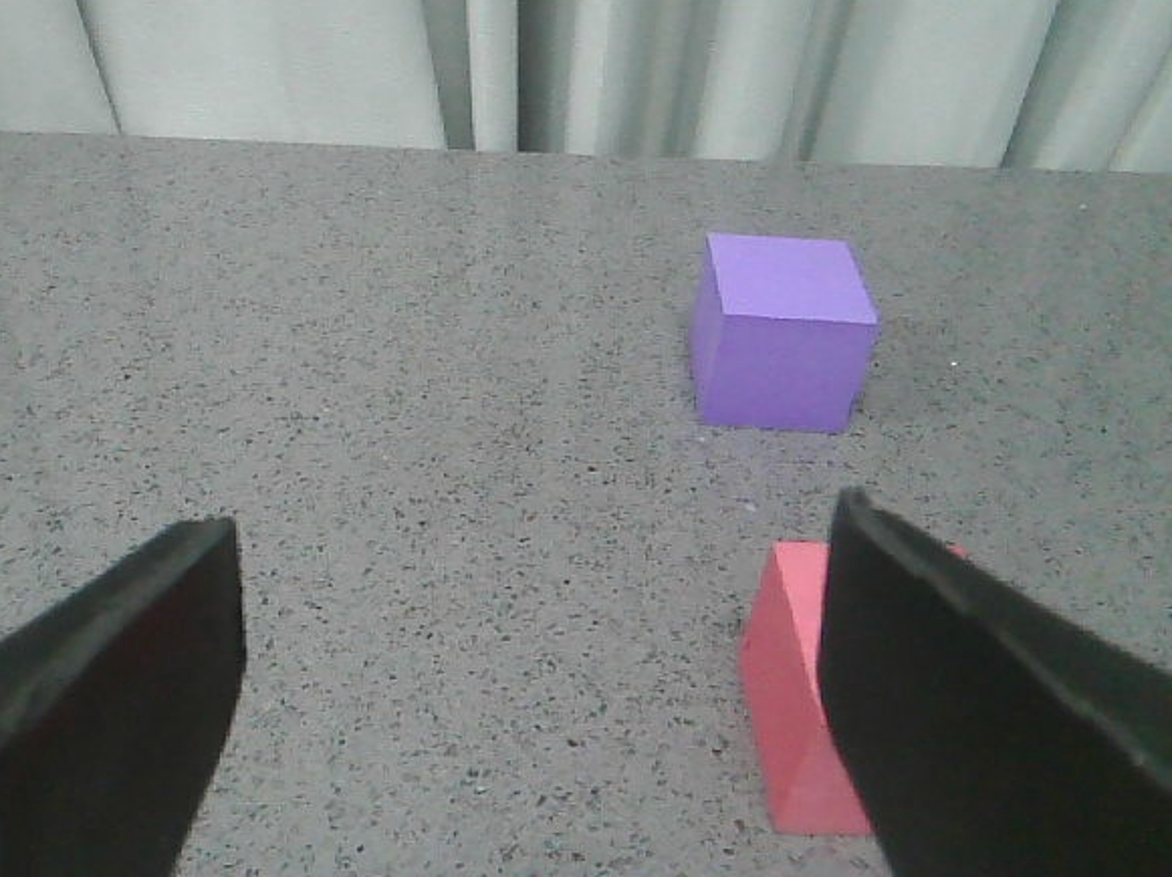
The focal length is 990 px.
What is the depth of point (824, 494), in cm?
39.4
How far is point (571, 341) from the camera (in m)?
0.463
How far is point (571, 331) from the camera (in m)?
0.470
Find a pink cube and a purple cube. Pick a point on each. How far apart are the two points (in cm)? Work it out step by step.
Pink cube: at (793, 684), depth ~ 27.3 cm
Purple cube: at (783, 331), depth ~ 39.0 cm
Gap across the image ~ 10.3 cm
Depth gap = 39.0 - 27.3 = 11.7 cm
Straight-line distance = sqrt(gap across the image**2 + depth gap**2) = sqrt(10.3**2 + 11.7**2) = 15.6 cm
